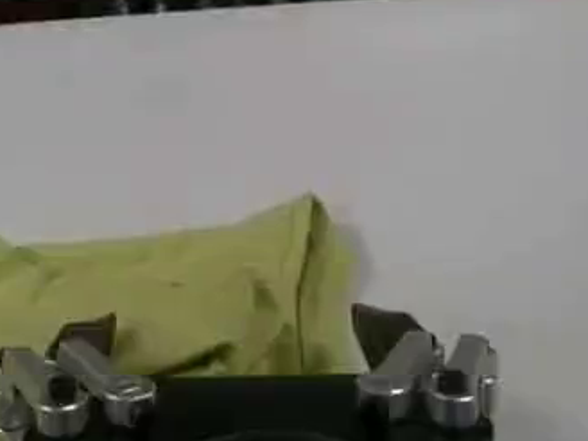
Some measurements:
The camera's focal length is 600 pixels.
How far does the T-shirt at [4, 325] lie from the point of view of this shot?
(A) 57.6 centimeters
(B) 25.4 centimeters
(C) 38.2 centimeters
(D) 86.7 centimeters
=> (B) 25.4 centimeters
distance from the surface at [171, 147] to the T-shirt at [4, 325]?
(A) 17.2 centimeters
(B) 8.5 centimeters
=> (A) 17.2 centimeters
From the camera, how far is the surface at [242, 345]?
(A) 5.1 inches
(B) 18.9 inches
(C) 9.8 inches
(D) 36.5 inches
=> (C) 9.8 inches
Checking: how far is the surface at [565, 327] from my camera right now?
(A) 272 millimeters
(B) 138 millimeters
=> (A) 272 millimeters
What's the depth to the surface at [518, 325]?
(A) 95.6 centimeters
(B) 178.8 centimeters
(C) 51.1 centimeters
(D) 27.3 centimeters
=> (D) 27.3 centimeters
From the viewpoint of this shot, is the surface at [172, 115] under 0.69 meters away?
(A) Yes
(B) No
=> (A) Yes
